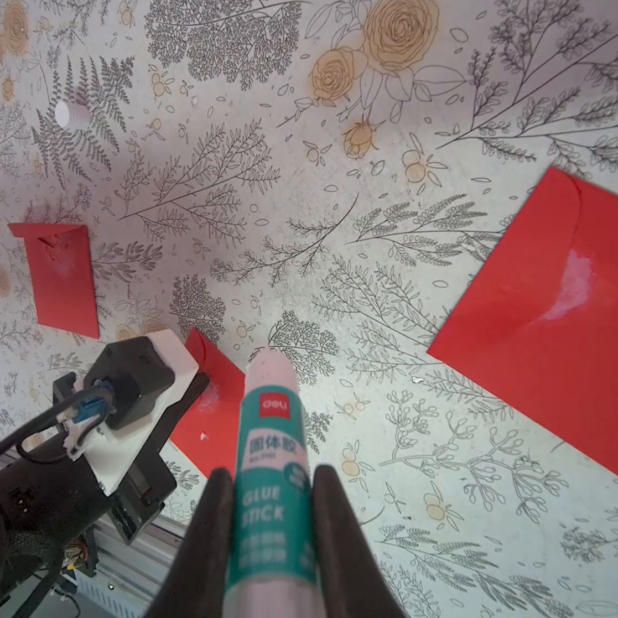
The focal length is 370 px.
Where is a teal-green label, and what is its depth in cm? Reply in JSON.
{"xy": [274, 519], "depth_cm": 7.5}
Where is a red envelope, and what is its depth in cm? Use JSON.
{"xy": [614, 317], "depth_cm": 18.2}
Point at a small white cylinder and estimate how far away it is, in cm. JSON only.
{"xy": [72, 114], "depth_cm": 32.4}
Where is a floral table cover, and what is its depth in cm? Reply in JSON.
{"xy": [337, 109], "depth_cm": 23.0}
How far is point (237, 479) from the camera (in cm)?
8.7
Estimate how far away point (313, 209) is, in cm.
25.0
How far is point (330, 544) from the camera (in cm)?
7.0
